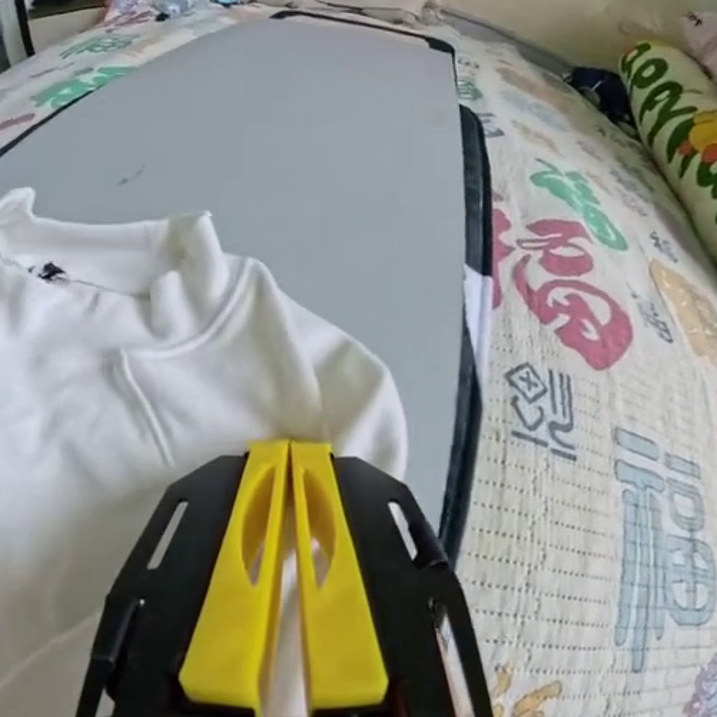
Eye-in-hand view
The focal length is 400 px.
Depth reading at the surface at column 563, row 357? No need to be exact. -> 53 cm.
Which is the more faraway one, the surface at column 428, row 362 or the surface at column 604, row 312? -> The surface at column 604, row 312.
From where this photo was taken, how far away is the surface at column 548, row 377? No need to be exact. -> 49 cm.
